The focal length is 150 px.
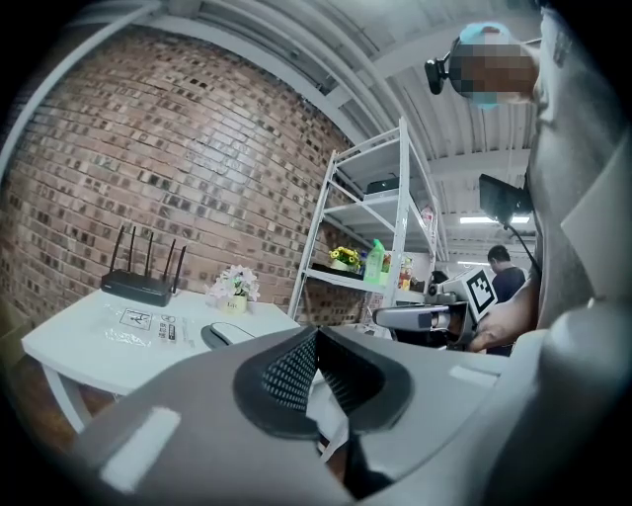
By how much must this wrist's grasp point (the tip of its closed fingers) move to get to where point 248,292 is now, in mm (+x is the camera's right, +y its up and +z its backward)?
(-271, -106, -435)

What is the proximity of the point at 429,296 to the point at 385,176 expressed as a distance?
112.3cm

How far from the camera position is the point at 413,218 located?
2.289 ft

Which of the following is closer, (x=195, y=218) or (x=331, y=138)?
(x=195, y=218)

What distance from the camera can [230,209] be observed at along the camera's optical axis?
70.6cm

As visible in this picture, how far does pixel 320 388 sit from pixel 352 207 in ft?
2.818

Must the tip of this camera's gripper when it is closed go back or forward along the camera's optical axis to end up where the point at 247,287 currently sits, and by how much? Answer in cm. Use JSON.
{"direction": "forward", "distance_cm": 45.1}

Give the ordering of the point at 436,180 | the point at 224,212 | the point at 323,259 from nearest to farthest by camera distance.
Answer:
the point at 224,212, the point at 323,259, the point at 436,180

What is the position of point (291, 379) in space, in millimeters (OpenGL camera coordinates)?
(-14, -75, -71)

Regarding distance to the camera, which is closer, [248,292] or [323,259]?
[248,292]

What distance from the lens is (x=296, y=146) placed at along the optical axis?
929mm

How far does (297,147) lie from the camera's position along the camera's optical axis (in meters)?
0.935

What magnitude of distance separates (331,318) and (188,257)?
44.57 inches

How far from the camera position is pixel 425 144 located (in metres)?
1.529

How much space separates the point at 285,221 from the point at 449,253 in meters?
5.873

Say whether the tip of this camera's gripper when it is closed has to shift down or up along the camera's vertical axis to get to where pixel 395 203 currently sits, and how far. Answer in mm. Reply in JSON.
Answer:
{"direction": "up", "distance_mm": 290}

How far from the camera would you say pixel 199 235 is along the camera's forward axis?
0.619m

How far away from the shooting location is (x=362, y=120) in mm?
1323

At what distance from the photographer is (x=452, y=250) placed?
378.3 cm

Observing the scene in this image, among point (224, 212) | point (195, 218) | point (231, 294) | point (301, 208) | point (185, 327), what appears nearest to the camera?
point (185, 327)

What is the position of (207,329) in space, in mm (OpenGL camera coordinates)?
(-311, -227, -346)

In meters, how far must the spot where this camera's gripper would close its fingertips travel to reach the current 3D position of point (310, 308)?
1.044

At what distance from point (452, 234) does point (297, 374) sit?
5.431 meters

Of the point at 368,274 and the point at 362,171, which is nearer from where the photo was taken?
the point at 368,274

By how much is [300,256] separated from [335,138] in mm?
1112

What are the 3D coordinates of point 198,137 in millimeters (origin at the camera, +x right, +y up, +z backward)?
(-614, 601, -548)

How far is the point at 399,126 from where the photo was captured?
0.651 metres
